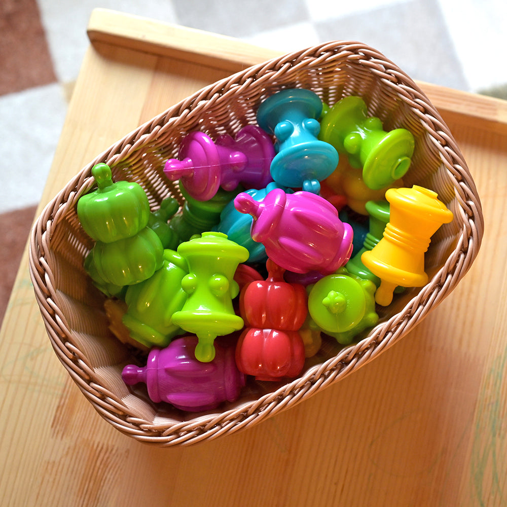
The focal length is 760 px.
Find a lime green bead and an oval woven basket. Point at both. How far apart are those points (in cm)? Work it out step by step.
Lime green bead: at (210, 289), depth ≈ 41.9 cm
Oval woven basket: at (215, 120), depth ≈ 45.1 cm
Gap across the image ≈ 9.9 cm
Depth gap = 45.1 − 41.9 = 3.2 cm
Straight-line distance = √(gap across the image² + depth gap²) = √(9.9² + 3.2²) = 10.4 cm
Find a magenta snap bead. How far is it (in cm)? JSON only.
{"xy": [188, 375], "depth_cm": 42.1}
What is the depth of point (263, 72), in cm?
43.0
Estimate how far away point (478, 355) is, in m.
0.467
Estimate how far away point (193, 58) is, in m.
0.499
